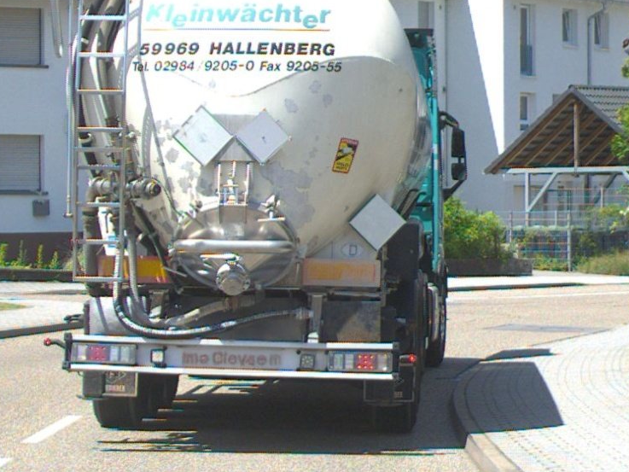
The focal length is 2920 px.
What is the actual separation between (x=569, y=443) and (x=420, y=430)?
2.34 metres

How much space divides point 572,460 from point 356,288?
8.85 ft

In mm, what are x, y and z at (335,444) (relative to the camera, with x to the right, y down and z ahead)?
(162, 1539, 21768)

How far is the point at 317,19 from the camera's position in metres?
20.1

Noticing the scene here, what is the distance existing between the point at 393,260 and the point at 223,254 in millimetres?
1518

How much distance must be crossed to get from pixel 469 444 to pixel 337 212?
8.42 ft

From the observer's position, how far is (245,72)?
20.1 meters

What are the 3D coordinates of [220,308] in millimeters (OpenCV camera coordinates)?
(-669, 515, 20830)

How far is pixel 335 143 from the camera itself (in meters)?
20.1

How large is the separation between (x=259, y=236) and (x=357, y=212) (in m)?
0.79

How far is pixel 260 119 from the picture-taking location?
1999 cm

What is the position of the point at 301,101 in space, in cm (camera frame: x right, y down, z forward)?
(-9, -91, 2004)

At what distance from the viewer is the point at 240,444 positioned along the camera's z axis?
21.5m

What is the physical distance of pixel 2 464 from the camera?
1936 cm

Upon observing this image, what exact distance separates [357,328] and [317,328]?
44 centimetres

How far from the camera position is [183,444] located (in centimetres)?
2145

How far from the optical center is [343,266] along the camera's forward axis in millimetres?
20701

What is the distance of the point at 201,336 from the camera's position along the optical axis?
20.0 meters
